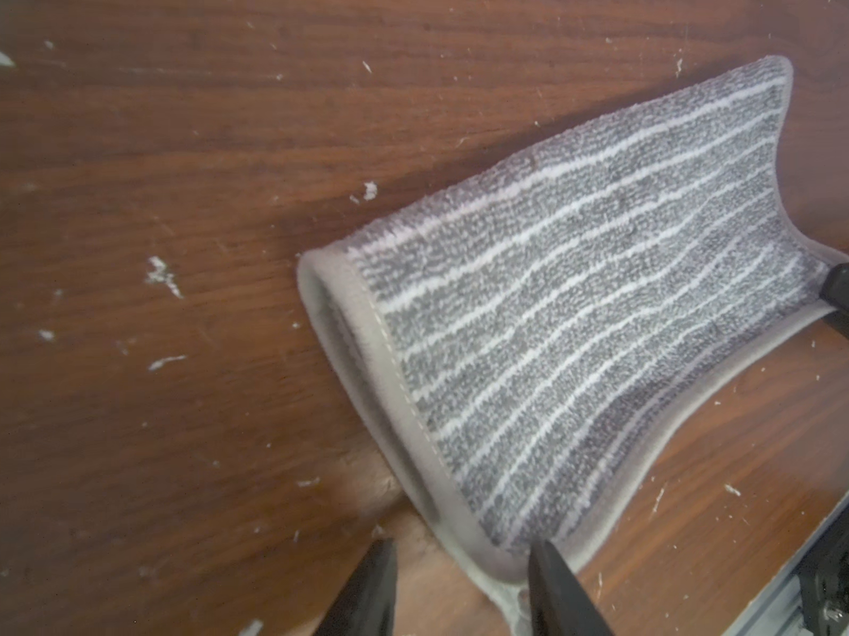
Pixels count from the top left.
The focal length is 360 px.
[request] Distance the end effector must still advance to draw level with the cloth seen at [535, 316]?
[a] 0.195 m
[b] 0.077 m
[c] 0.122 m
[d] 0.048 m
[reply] d
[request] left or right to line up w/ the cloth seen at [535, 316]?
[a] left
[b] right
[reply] b
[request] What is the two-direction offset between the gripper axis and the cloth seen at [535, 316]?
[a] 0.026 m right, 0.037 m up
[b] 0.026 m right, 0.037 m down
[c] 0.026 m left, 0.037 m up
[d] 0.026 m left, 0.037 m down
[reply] a
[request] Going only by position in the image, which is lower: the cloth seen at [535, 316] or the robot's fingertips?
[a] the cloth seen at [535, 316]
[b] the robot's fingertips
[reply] b
